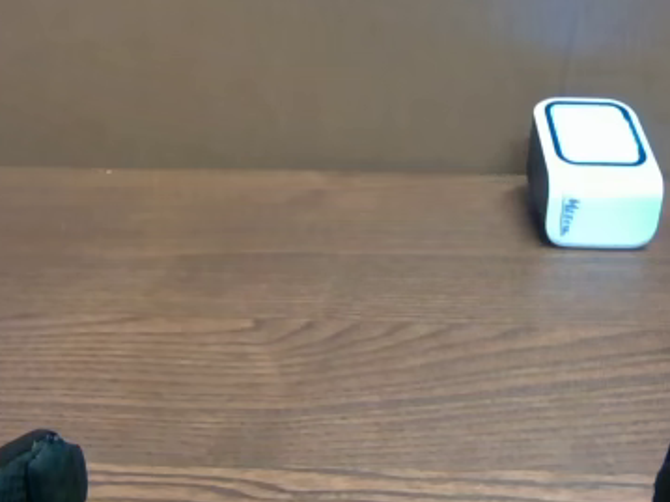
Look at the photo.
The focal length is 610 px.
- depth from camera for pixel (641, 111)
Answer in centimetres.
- 58.1 cm
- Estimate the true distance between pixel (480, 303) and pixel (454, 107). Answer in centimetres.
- 25.6 cm
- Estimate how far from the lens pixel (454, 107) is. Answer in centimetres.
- 60.5 cm
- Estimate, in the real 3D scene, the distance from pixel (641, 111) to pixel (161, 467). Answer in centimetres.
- 53.5 cm
